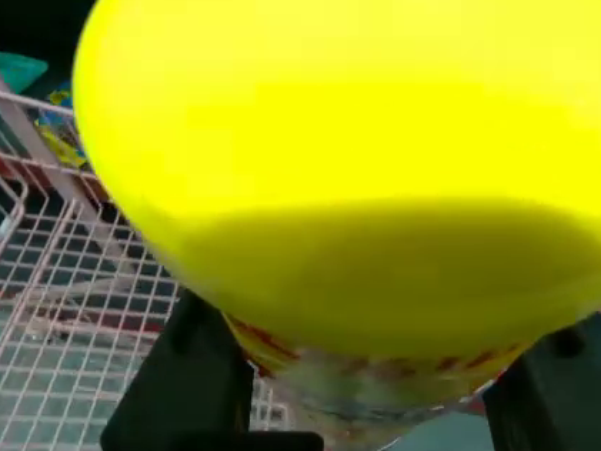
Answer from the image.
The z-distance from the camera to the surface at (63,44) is 87.8 cm.
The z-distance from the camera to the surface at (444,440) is 101.2 cm.
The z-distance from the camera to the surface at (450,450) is 100.2 cm.
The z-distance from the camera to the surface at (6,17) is 85.5 cm.
